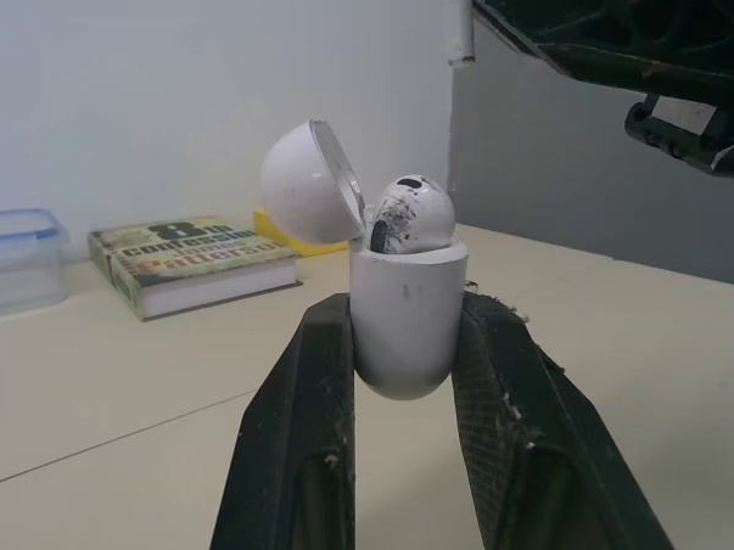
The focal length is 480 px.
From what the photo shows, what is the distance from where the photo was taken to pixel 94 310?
43.4 centimetres

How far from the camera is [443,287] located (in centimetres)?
7.7

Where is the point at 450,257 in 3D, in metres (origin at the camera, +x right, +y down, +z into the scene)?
(0.013, -0.003, 0.077)

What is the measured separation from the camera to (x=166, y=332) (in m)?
0.393

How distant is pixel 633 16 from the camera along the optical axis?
6.9 cm

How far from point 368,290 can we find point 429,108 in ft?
2.730

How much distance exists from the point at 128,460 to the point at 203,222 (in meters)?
0.420

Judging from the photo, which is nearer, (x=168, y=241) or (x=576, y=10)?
(x=576, y=10)

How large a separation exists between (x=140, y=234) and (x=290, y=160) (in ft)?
1.793

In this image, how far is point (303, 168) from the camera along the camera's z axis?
0.074m

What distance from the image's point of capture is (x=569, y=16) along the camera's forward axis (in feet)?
0.229

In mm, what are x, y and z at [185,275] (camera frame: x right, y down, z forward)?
(-164, 0, 430)

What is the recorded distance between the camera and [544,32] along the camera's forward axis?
7.2 cm

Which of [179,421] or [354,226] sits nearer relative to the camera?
[354,226]

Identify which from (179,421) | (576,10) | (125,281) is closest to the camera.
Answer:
(576,10)

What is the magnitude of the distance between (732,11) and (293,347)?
0.283ft

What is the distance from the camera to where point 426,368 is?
0.266ft

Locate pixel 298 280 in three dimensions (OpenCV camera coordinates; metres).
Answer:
(-0.073, 0.006, 0.516)

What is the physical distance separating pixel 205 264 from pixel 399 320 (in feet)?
1.365

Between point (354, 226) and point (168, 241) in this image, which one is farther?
point (168, 241)

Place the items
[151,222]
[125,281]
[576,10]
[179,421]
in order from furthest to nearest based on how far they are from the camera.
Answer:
[151,222] → [125,281] → [179,421] → [576,10]

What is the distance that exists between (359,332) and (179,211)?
0.603 m

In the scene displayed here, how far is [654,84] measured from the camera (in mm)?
77
